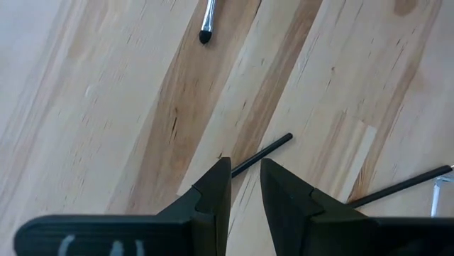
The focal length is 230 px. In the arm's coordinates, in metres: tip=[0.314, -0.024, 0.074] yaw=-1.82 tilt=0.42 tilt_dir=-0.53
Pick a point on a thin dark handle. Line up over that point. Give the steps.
Thin dark handle: at (273, 146)
Spot straight below the gripper: (231, 158)
Error right in the picture ≈ 0.033 m
Error up in the picture ≈ 0.011 m
Picture right, in the arm's axes = (cos(yaw), sin(yaw)) = (cos(-1.82), sin(-1.82)) = (-0.247, -0.969)
Picture up, in the arm's axes = (-sin(yaw), cos(yaw)) = (0.969, -0.247)
Move = error right × picture right + error up × picture up = 0.033 × (-0.247, -0.969) + 0.011 × (0.969, -0.247) = (0.003, -0.035) m
Goal = tip + move = (0.314, -0.024) + (0.003, -0.035) = (0.317, -0.059) m
Distance to move = √(0.003² + (-0.035)²) = 0.035 m
Lined up to begin with (within 0.02 m)? 0.035 ≥ 0.02, so no
